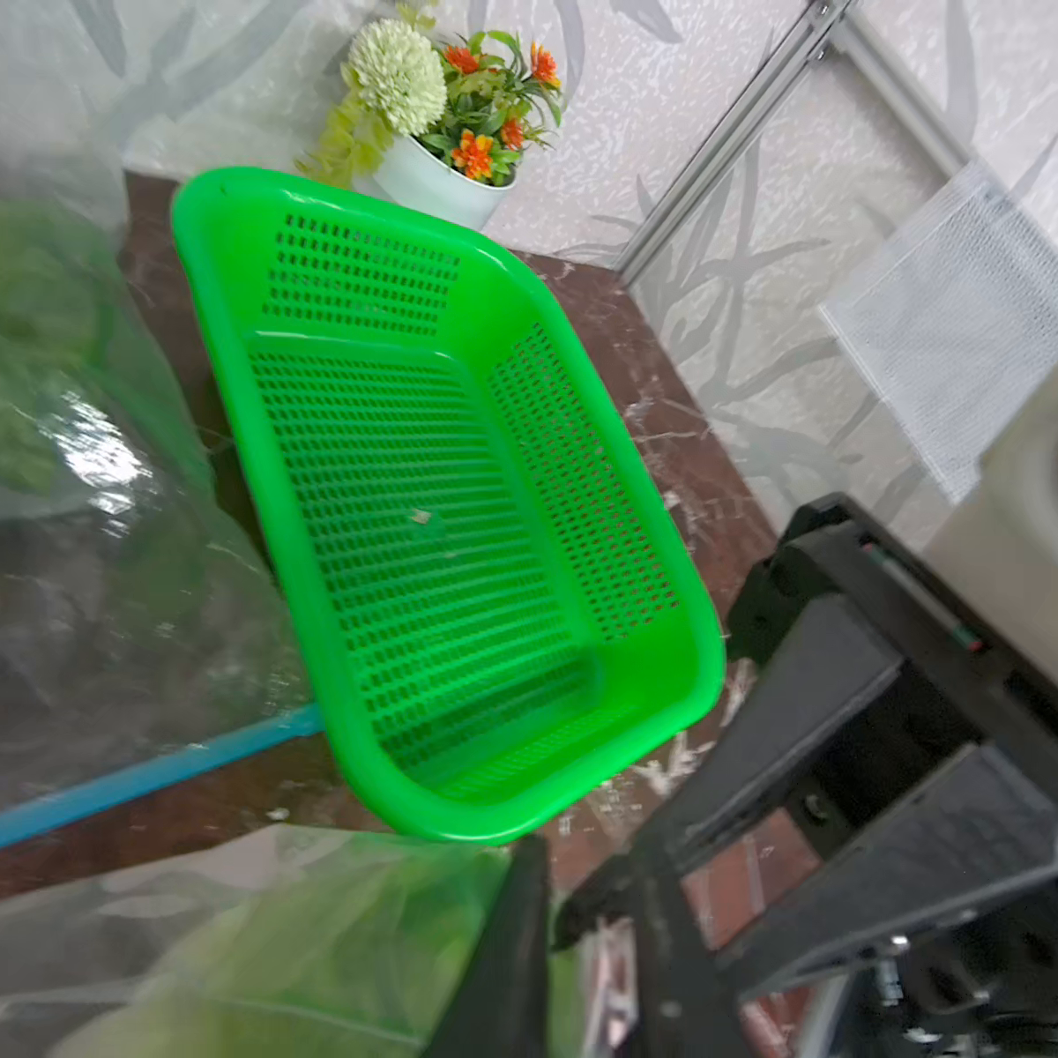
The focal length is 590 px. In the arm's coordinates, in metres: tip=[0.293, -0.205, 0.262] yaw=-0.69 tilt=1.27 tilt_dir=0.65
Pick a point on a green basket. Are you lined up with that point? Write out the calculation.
Green basket: pixel (412, 513)
Spot straight below the gripper: (238, 997)
Error right in the image ~ 0.017 m
Error up in the image ~ 0.256 m
Image right, in the arm's axes = (cos(yaw), sin(yaw)) = (cos(-0.69), sin(-0.69)) = (0.771, -0.637)
Image up, in the arm's axes = (-sin(yaw), cos(yaw)) = (0.637, 0.771)
Move = error right * image right + error up * image up = 0.017 * (0.771, -0.637) + 0.256 * (0.637, 0.771) = (0.176, 0.187) m
Target = tip + move = (0.293, -0.205) + (0.176, 0.187) = (0.469, -0.018) m
Distance to move = sqrt(0.176**2 + 0.187**2) = 0.257 m
Lined up (within 0.02 m)? 0.257 >= 0.02, so no
